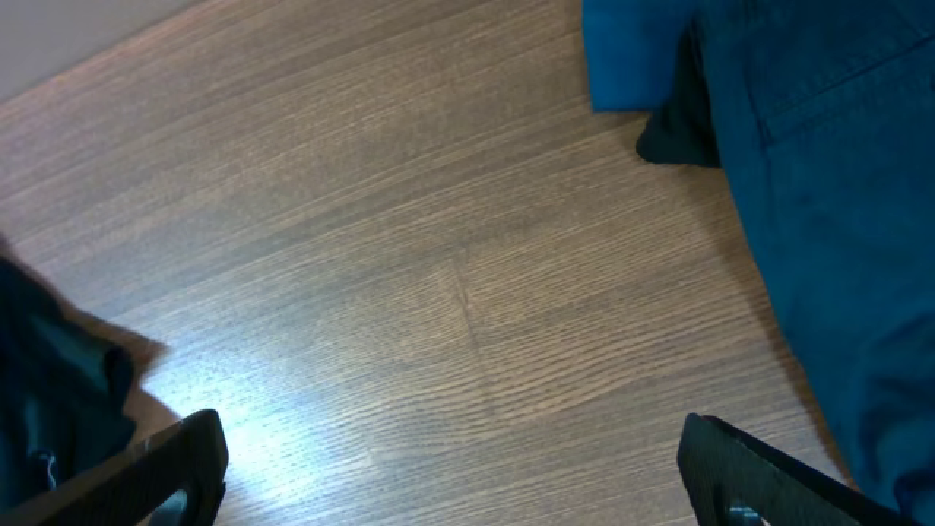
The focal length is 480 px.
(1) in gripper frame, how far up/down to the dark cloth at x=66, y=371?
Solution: 0.128 m down
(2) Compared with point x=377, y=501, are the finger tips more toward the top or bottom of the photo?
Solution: top
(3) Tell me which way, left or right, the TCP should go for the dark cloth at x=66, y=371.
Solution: left
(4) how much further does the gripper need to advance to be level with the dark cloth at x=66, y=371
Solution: 0.184 m
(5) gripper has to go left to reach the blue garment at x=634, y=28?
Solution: no
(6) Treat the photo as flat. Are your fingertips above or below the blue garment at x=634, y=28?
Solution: below
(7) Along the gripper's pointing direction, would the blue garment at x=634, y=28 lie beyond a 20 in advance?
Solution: no
